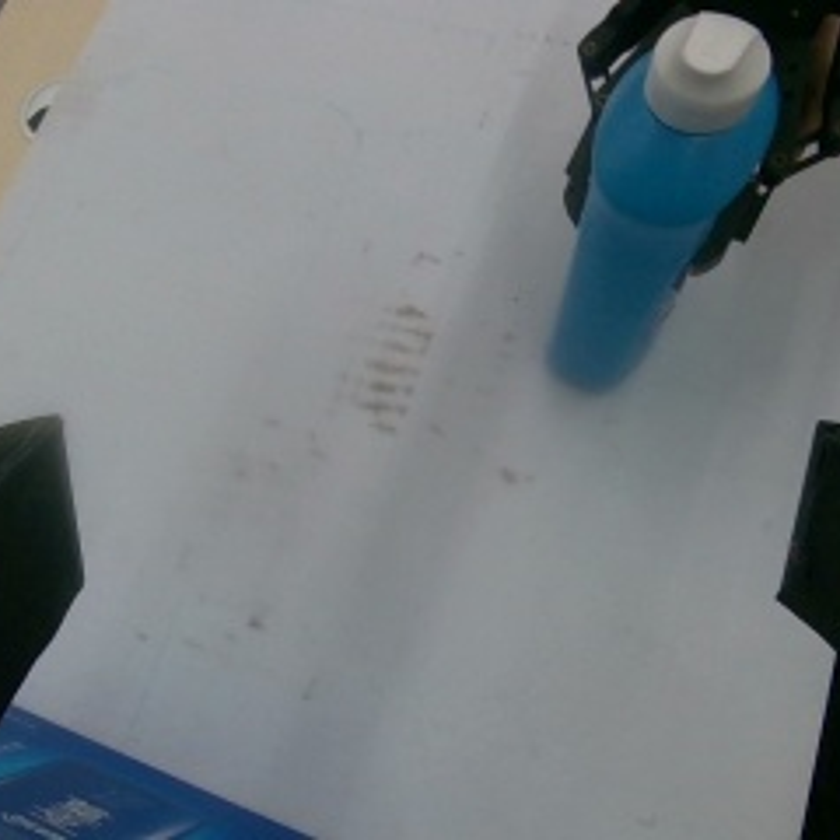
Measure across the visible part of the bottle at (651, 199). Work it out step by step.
Actual span ≈ 4.5 cm
Edges: (591, 165), (710, 233)
Span in the image = √((710 - 591)² + (233 - 165)²) = 137 px
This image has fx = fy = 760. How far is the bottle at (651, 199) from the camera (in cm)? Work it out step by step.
Distance from the camera = focal length · actual span / span in the image = 760 · 4.5 / 137 = 25.0 cm
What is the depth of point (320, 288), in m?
0.425
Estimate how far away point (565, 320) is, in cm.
35.1
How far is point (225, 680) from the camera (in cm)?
36.8
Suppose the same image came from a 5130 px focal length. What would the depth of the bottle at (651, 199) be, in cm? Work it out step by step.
Distance from the camera = focal length · actual span / span in the image = 5130 · 4.5 / 137 = 168.5 cm
